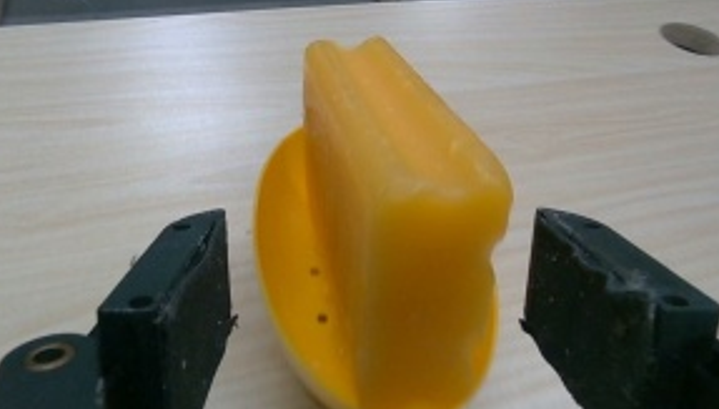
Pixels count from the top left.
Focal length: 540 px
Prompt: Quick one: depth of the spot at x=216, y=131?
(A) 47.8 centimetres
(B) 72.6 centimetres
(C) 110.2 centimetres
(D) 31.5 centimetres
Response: D

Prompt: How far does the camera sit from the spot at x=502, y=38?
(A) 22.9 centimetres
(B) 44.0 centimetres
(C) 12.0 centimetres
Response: B

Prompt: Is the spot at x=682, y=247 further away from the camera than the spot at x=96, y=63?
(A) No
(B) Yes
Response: A

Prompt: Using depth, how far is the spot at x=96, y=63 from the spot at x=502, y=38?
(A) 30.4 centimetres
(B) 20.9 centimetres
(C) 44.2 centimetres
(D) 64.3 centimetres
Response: A

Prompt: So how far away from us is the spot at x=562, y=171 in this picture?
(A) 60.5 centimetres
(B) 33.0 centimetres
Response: B

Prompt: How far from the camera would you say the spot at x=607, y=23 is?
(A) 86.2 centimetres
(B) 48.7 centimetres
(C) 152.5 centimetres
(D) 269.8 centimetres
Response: B

